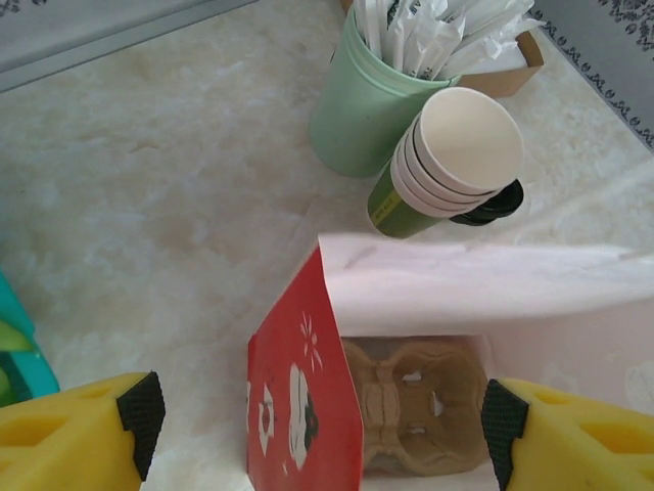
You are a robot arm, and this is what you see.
> Which sits closer to the camera, the cardboard carrier at x=415, y=404 or point x=504, y=435, in this frame?
(A) the cardboard carrier at x=415, y=404
(B) point x=504, y=435
B
> Which sits closer to the camera, point x=494, y=207 or point x=80, y=224, in this frame?
(A) point x=80, y=224
(B) point x=494, y=207
A
> Which sits closer to the camera, point x=456, y=446 or point x=257, y=147, in this frame?
(A) point x=257, y=147
(B) point x=456, y=446
B
> the depth at point x=91, y=117?
(A) 15.7 in
(B) 25.6 in
(C) 5.9 in
(D) 9.6 in
A
